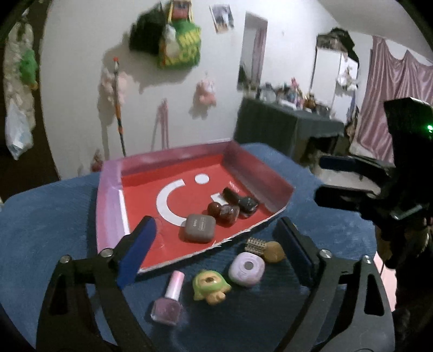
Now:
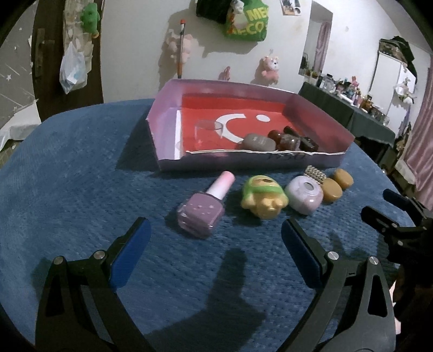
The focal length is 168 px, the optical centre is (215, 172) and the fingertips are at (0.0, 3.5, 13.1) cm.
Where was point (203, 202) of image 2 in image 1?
[166, 306]
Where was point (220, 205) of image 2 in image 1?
[179, 304]
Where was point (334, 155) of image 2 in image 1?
[274, 216]
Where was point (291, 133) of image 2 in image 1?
[230, 197]
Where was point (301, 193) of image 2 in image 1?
[242, 275]
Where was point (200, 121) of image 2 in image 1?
[142, 202]
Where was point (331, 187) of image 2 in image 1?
[273, 251]
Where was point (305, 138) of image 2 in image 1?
[245, 198]
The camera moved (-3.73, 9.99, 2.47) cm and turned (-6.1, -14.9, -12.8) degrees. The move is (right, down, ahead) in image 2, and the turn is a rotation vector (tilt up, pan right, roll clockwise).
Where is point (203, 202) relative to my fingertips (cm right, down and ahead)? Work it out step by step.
Match in image 1: (166, 306)
Lens distortion: too large to triangulate
Depth by eye ~ 14.5 cm
Right of the camera = (x - centre x) * depth / focal length = (203 - 215) * 14.5 / 168 = -1.0 cm
Down from the camera = (y - centre y) * depth / focal length = (202 - 172) * 14.5 / 168 = 2.6 cm
Offset = (right, down, depth) - fingertips = (-1.0, 2.6, 14.5) - (0.0, 3.5, 13.1) = (-1.0, -0.9, 1.4) cm
Would closing now pinch that exact spot? no
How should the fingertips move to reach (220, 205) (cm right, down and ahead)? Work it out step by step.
Match in image 1: (179, 304)
Lens distortion: too large to triangulate
Depth by eye ~ 14.5 cm
Right of the camera = (x - centre x) * depth / focal length = (220 - 215) * 14.5 / 168 = 0.4 cm
Down from the camera = (y - centre y) * depth / focal length = (205 - 172) * 14.5 / 168 = 2.8 cm
Offset = (right, down, depth) - fingertips = (0.4, 2.8, 14.5) - (0.0, 3.5, 13.1) = (0.4, -0.7, 1.4) cm
Would closing now pinch that exact spot? no
